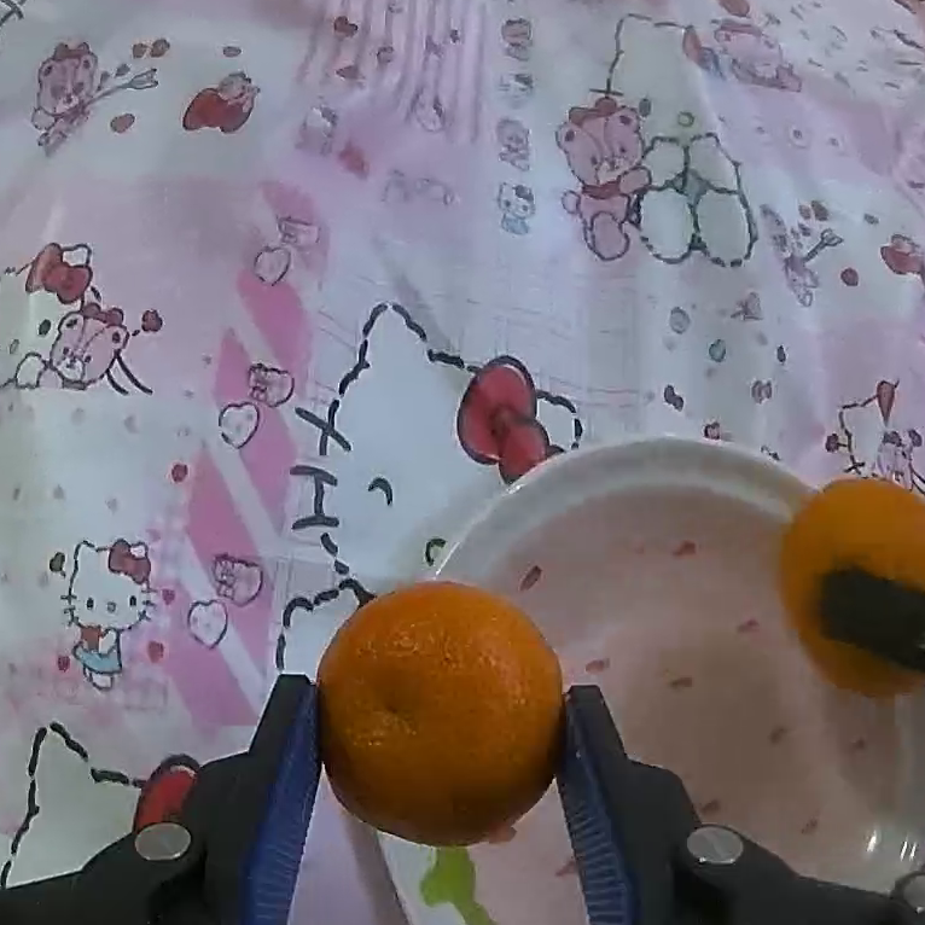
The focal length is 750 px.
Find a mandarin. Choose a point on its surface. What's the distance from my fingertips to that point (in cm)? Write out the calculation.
Where the fingertips would meet: pixel (434, 710), depth ≈ 13.1 cm
Mandarin: pixel (441, 691), depth ≈ 11.1 cm
Ahead = object depth − fingertip depth = 11.1 − 13.1 = -2.0 cm
Right of the fingertips ≈ 0.1 cm
Down from the fingertips ≈ -0.8 cm
Distance = √(ahead² + right² + down²) = √((-2.0)² + 0.1² + (-0.8)²) = 2.2 cm
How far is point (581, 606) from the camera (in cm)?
23.1
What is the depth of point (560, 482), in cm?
21.9
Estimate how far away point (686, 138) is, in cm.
27.0
